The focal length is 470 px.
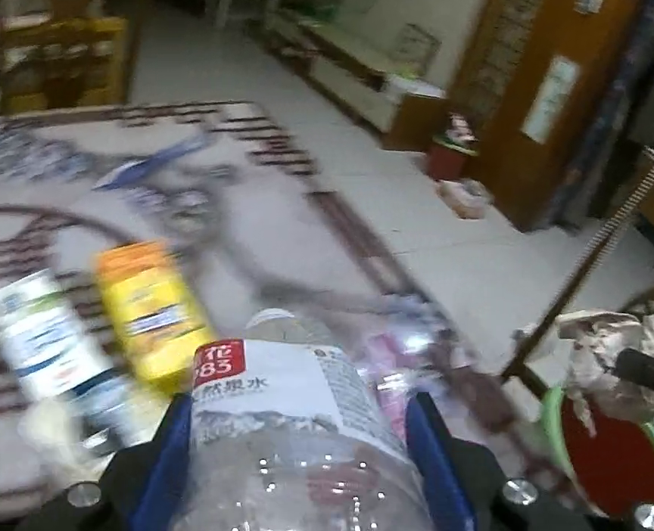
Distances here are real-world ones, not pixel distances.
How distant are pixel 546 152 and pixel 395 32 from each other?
1.473m

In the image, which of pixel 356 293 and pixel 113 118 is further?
pixel 113 118

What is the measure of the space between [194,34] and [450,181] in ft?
8.960

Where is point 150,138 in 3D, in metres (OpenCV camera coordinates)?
(-0.236, -0.173, 0.580)

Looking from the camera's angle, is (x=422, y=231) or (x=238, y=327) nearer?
(x=238, y=327)

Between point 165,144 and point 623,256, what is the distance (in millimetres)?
3109

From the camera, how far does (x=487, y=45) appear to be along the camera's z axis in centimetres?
234.5

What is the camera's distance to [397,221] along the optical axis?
212.4cm

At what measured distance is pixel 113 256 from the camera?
34.7cm

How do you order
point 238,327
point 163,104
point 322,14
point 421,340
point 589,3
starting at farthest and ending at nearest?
1. point 322,14
2. point 589,3
3. point 163,104
4. point 421,340
5. point 238,327

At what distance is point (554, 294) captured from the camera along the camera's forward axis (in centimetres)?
206.4

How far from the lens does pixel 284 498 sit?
0.269 ft

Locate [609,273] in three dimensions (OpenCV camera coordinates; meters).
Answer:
(1.704, 0.030, 2.438)

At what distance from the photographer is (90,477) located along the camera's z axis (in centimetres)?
18.6

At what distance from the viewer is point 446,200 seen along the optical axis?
2409mm

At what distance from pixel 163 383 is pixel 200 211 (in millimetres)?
247

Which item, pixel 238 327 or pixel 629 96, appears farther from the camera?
pixel 629 96

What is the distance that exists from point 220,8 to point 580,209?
3.641 metres

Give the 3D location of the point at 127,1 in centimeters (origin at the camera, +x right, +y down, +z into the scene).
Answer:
(-204.9, -281.2, 401.7)

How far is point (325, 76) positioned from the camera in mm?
3102

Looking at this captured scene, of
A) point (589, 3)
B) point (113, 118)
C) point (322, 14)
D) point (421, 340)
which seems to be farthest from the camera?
point (322, 14)

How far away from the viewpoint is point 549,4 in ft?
6.433

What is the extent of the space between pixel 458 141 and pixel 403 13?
121.1 cm
